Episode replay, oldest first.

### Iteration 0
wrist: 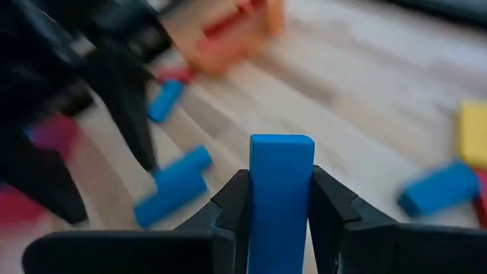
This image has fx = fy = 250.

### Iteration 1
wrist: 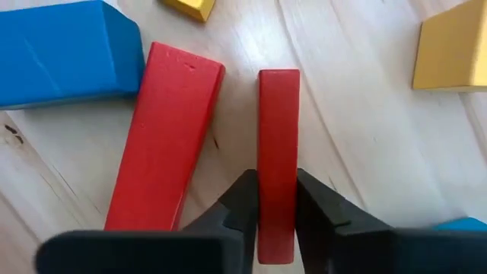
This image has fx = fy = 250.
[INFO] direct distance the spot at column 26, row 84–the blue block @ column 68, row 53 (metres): 0.018
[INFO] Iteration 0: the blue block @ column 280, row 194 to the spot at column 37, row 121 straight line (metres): 0.179
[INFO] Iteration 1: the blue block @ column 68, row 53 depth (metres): 0.081
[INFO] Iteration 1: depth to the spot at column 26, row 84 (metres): 0.082
